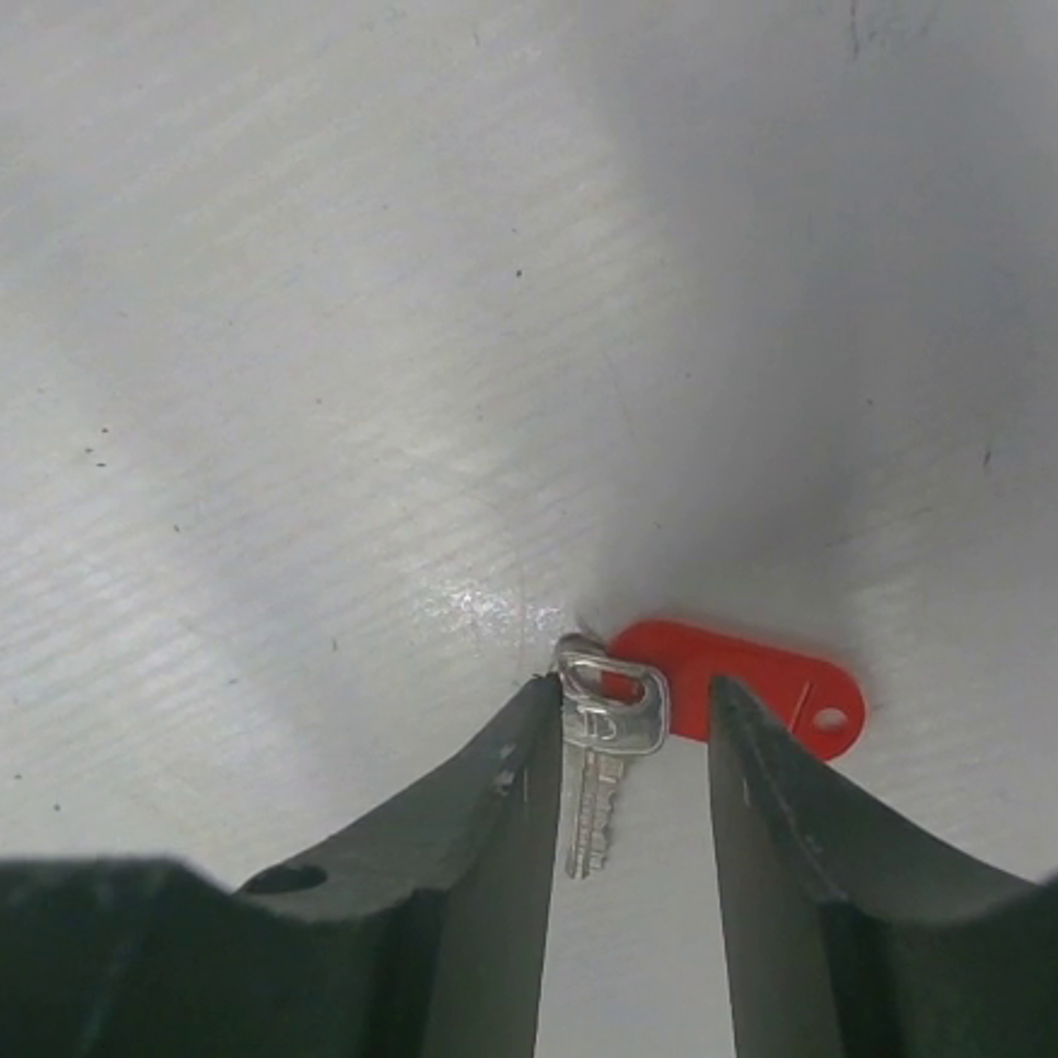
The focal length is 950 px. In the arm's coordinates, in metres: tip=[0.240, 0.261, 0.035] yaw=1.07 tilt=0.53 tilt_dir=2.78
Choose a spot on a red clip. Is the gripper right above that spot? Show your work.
Red clip: at (817, 699)
Where the gripper would land: (642, 649)
Gap right in the picture ≈ 0.031 m
Gap up in the picture ≈ -0.009 m
Picture right, in the arm's axes = (cos(yaw), sin(yaw)) = (cos(1.07), sin(1.07)) = (0.480, 0.877)
Picture up, in the arm's axes = (-sin(yaw), cos(yaw)) = (-0.877, 0.480)
Move = gap right × picture right + gap up × picture up = 0.031 × (0.480, 0.877) + (-0.009) × (-0.877, 0.480) = (0.023, 0.023) m
Goal = tip + move = (0.240, 0.261) + (0.023, 0.023) = (0.263, 0.284) m
Length of the move = √(0.023² + 0.023²) = 0.033 m
Lined up (within 0.02 m)? 0.033 ≥ 0.02, so no
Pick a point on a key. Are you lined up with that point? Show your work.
Key: at (607, 730)
Where the gripper would land: (642, 649)
Gap right in the picture ≈ -0.007 m
Gap up in the picture ≈ -0.017 m
Picture right, in the arm's axes = (cos(yaw), sin(yaw)) = (cos(1.07), sin(1.07)) = (0.480, 0.877)
Picture up, in the arm's axes = (-sin(yaw), cos(yaw)) = (-0.877, 0.480)
Move = gap right × picture right + gap up × picture up = -0.007 × (0.480, 0.877) + (-0.017) × (-0.877, 0.480) = (0.012, -0.014) m
Goal = tip + move = (0.240, 0.261) + (0.012, -0.014) = (0.252, 0.247) m
Length of the move = √(0.012² + (-0.014)²) = 0.018 m
Lined up (within 0.02 m)? 0.018 < 0.02, so yes
